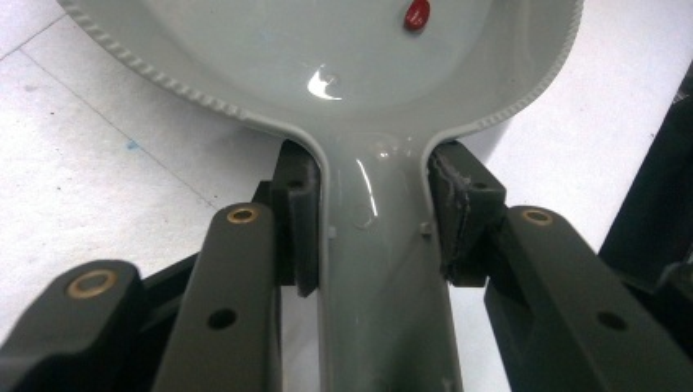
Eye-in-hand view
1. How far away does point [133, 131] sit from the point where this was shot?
Approximately 109 millimeters.
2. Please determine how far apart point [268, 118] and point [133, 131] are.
Approximately 53 millimeters.
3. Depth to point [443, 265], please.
Approximately 83 millimeters.
